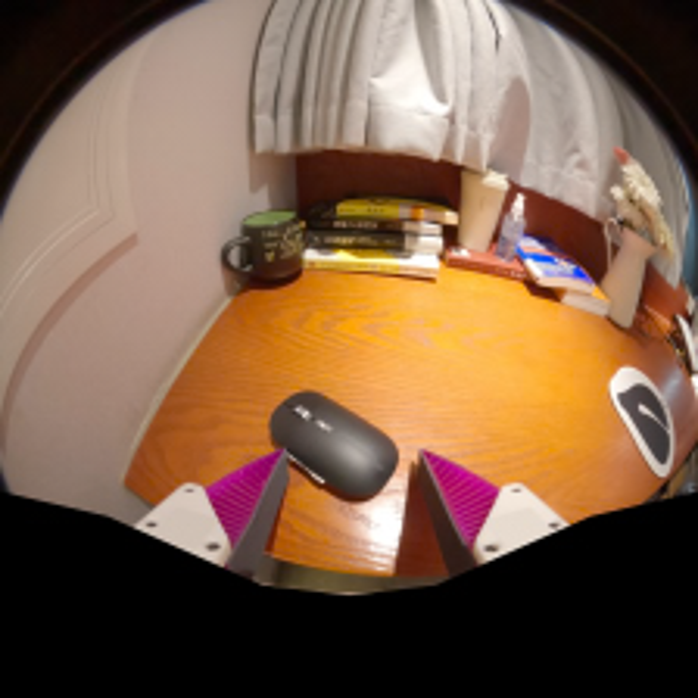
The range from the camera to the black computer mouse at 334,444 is 17.5 centimetres.
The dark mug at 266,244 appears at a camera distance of 33.2 centimetres.
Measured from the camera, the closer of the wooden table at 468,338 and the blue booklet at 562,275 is the wooden table.
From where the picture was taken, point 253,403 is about 24.1 centimetres away.
